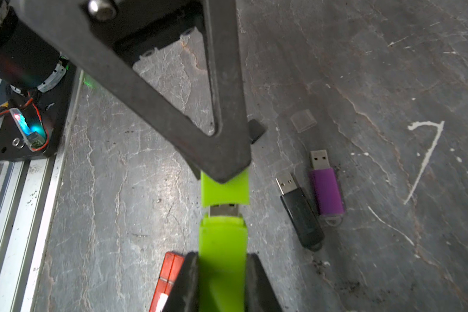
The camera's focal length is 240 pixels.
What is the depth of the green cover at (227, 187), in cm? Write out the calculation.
Real span ≈ 1.8 cm
Opposite edges: (201, 189), (248, 186)
Span in the image = √((248 − 201)² + (189 − 186)²) = 47 px
Depth = focal length × real span ÷ span in the image = 240 × 1.8 ÷ 47 = 9.2 cm
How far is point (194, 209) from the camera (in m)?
0.195
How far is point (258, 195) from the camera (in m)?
0.189
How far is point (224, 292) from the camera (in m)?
0.089
